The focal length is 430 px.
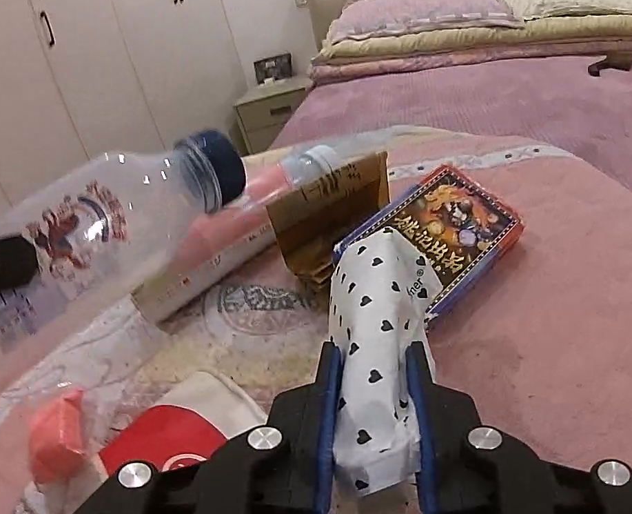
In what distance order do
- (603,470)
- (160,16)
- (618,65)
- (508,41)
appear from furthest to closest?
(160,16)
(508,41)
(618,65)
(603,470)

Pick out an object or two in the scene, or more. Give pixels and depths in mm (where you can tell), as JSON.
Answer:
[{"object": "pink packet", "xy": [58, 436], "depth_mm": 183}, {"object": "colourful card box", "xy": [459, 228], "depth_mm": 209}, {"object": "wardrobe", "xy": [30, 14]}]

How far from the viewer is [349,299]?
13.1cm

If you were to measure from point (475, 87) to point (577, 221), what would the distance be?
38.95 inches

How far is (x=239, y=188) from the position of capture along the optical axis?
0.20 m

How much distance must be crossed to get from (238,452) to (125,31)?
5.716 ft

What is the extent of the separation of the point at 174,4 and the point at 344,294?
203.3cm

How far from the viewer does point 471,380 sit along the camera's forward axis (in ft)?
0.55

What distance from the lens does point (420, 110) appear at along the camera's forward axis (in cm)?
99.9

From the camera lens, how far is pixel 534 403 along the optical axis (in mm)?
149

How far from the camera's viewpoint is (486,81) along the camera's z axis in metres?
1.08

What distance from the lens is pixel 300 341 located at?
0.22 m

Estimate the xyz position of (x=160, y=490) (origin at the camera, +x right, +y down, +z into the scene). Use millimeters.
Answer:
(-30, 42, 66)

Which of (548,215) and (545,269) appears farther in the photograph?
(548,215)

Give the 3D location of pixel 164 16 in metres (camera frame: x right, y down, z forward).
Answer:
(-0.708, -1.046, 1.588)

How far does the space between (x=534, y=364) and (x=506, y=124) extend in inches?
30.82

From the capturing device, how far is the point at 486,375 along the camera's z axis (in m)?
0.17
